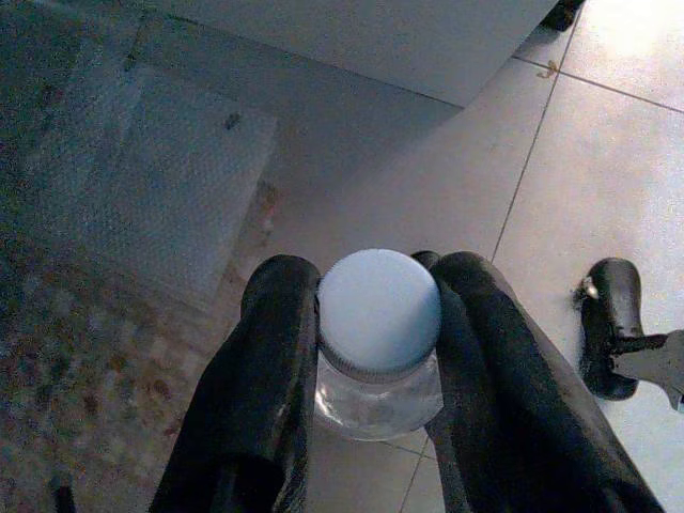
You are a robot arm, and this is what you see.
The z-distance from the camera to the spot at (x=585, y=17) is 60.0 centimeters.
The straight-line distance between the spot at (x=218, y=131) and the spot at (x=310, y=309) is 59.0 centimeters.
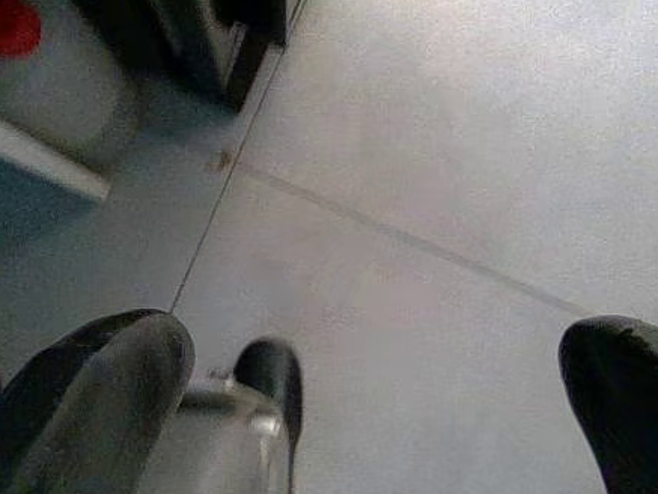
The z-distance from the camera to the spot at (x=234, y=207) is 63.0 centimeters.
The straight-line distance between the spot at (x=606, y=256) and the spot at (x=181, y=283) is 44.5 centimeters.
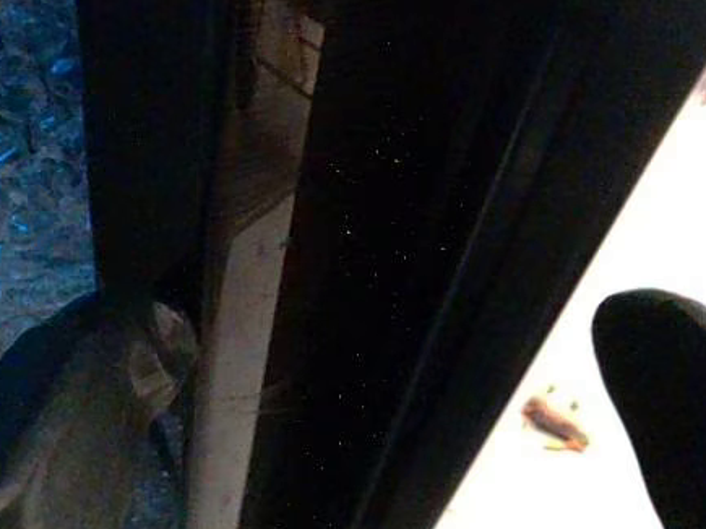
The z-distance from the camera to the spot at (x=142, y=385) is 8.4 centimeters.
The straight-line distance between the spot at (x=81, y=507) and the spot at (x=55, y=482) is 0.7 centimeters.
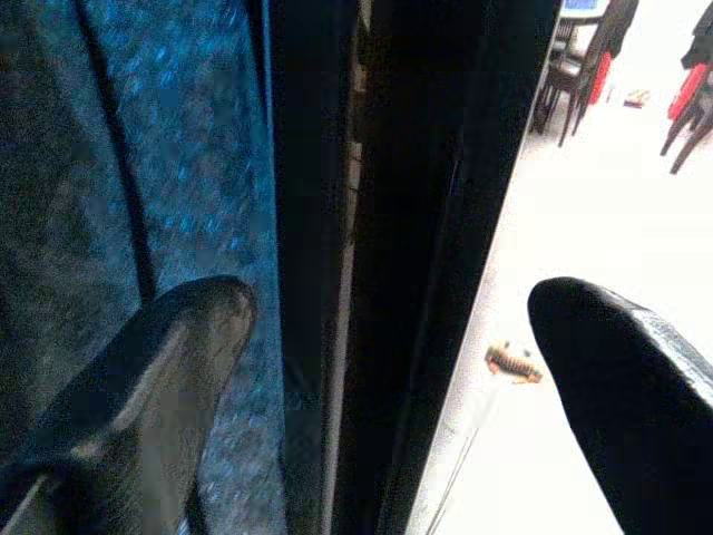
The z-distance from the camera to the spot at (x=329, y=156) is 10.5 centimeters.
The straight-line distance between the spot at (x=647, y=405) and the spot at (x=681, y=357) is 0.9 centimeters.
